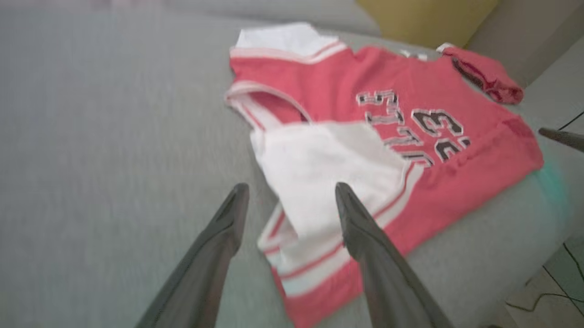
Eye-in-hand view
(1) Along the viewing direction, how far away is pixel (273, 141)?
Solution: 16.4 centimetres
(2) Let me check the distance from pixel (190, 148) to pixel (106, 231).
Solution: 6.9 centimetres
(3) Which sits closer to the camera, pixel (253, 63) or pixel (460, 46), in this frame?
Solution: pixel (253, 63)
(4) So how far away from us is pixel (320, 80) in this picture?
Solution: 24.2 centimetres
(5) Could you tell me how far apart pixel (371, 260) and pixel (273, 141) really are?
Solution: 11.3 centimetres
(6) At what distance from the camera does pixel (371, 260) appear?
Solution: 7.2 centimetres
